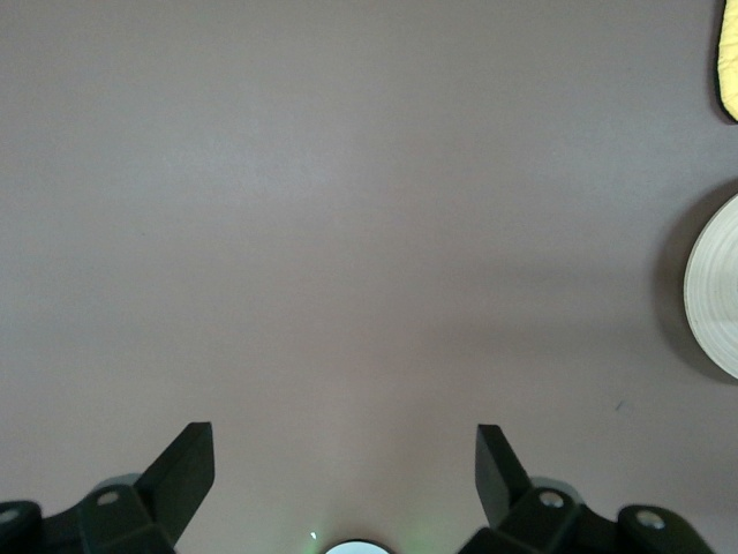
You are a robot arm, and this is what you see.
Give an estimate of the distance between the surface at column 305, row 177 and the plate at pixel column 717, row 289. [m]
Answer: 0.584m.
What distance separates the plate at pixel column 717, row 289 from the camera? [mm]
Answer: 597mm.
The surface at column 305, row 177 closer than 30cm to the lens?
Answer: No.
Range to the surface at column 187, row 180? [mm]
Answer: 643mm.
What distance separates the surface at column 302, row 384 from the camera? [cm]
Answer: 68.4cm.
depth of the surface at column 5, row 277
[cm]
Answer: 68.5cm.
